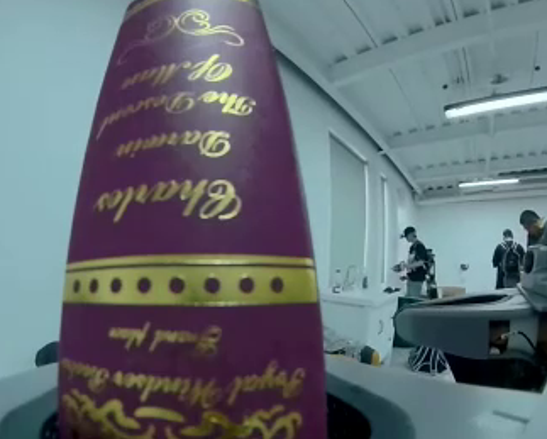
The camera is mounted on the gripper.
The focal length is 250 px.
**Between the point at column 370, row 305 and the point at column 349, row 202, what's closest to the camera?**
point at column 370, row 305

**is the point at column 386, row 87 more distant from the lens than the point at column 63, row 116**
yep

**Give the depth of the point at column 395, row 305 relative to the camera. Report lengths in feet.**
8.0

**How far is the point at column 71, row 205 from me, looking through this camera? Report lengths in feet.**
2.5

**Tell me if the point at column 44, row 102 is nearer to the camera than 1 ft.**
nope

